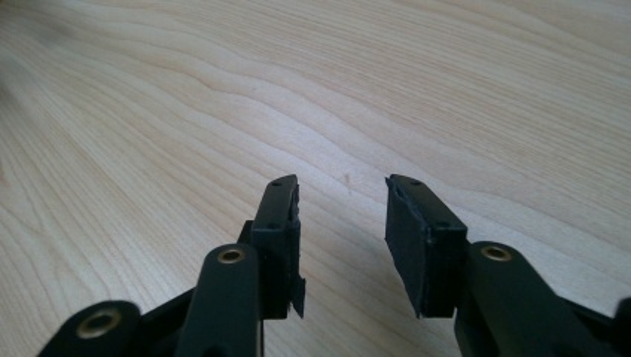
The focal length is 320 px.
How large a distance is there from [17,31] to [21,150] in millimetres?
133

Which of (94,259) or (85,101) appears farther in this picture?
(85,101)

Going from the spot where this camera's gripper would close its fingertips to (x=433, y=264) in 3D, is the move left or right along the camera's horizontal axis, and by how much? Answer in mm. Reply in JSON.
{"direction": "right", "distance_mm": 17}

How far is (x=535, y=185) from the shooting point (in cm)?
12.6

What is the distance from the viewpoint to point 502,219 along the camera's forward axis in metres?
0.122

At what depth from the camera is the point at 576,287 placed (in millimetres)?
107

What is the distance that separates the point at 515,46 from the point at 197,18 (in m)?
0.193

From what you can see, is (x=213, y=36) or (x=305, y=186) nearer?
(x=305, y=186)

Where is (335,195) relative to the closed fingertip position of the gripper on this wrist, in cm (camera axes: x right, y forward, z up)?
(0.0, 2.4, -0.1)

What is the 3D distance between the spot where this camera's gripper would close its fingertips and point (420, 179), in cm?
4.2

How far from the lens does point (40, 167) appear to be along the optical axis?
17.2 cm

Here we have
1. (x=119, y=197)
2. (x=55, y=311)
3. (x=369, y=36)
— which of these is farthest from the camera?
(x=369, y=36)

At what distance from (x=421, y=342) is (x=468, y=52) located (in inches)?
5.47

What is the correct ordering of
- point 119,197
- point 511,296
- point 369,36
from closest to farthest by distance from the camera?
point 511,296, point 119,197, point 369,36

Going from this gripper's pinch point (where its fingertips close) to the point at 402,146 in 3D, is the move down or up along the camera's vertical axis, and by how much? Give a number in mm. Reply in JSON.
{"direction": "up", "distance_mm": 21}

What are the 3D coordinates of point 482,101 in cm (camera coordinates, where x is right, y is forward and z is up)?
(7.7, 14.8, 3.5)

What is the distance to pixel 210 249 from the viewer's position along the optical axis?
133 millimetres

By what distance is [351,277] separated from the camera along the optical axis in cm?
12.0

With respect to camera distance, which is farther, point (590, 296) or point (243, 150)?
point (243, 150)

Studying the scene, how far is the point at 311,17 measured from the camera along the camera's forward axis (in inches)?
7.79

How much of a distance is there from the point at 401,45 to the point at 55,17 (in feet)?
0.867

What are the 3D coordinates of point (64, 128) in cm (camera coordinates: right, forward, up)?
(-14.4, 18.4, 2.8)

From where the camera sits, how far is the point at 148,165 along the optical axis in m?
0.160

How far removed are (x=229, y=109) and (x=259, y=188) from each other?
5.3 cm

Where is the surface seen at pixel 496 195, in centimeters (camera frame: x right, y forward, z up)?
(7.1, 12.6, -0.7)

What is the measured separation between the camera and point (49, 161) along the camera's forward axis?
173 mm

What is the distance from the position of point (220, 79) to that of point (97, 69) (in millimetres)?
92
